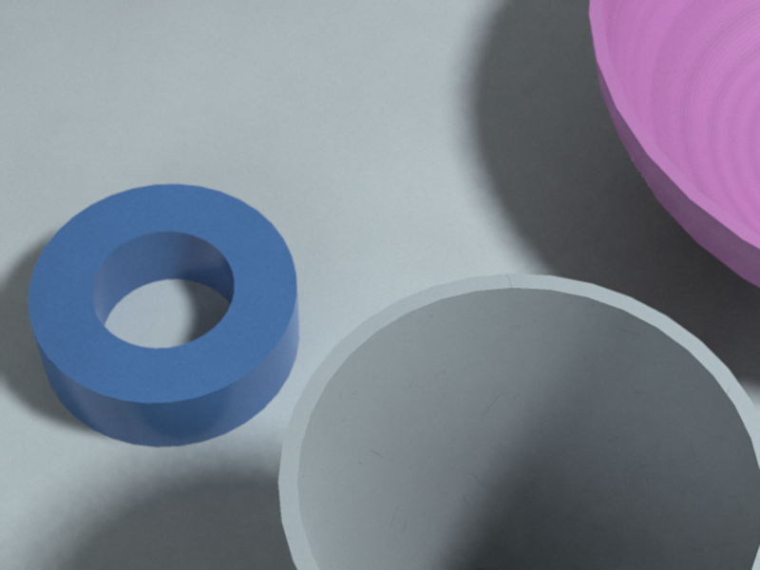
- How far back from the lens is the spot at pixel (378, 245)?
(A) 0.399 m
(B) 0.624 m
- (A)
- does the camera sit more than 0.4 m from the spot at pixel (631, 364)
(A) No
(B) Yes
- (A)
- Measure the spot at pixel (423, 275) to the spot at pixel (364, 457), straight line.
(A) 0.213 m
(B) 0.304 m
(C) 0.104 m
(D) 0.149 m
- (C)
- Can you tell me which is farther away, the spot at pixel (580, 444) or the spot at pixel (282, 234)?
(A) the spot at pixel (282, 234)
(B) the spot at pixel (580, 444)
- (A)
